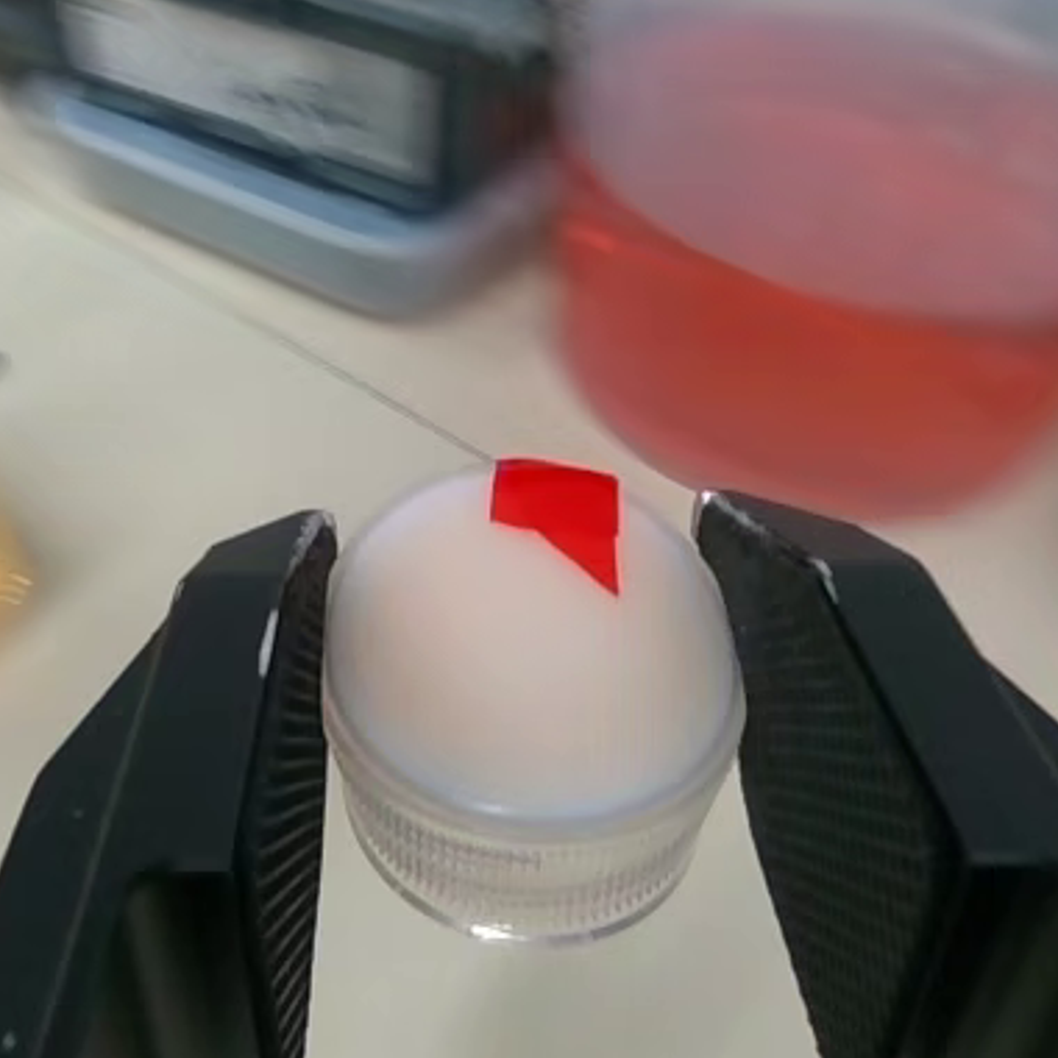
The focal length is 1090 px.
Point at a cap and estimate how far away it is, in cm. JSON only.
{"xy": [530, 697], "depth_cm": 8.0}
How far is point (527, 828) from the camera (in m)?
0.077
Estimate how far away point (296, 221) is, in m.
0.339
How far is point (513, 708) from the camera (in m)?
0.080
